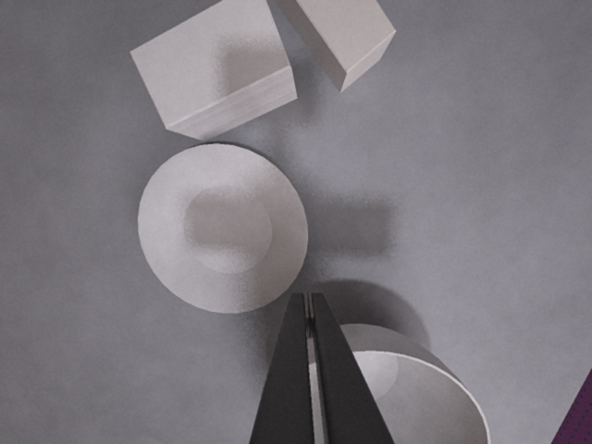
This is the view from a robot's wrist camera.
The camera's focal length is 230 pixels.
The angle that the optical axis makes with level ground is 78°.
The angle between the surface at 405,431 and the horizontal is 58°.
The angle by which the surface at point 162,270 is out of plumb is 68°.
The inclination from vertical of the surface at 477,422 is 3°.
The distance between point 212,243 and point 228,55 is 14.2 cm.
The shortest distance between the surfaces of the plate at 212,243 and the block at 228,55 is 0.6 cm.
